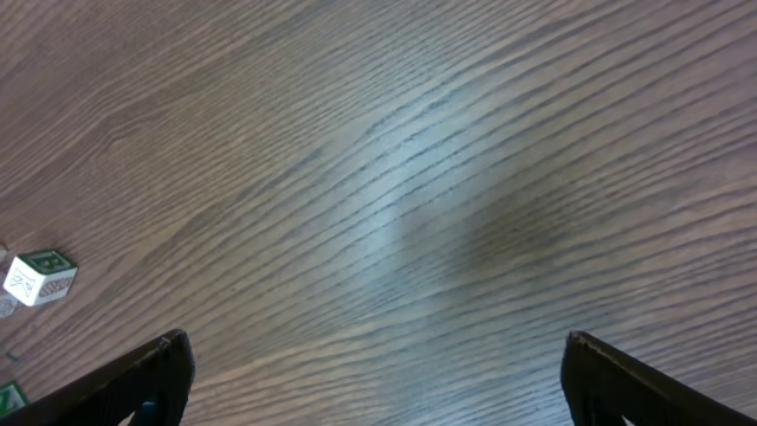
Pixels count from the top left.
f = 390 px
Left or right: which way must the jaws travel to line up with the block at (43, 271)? left
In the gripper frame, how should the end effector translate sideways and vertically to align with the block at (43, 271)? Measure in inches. left: 10.2, then down: 3.7
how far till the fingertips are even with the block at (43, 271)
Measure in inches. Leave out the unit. 6.9
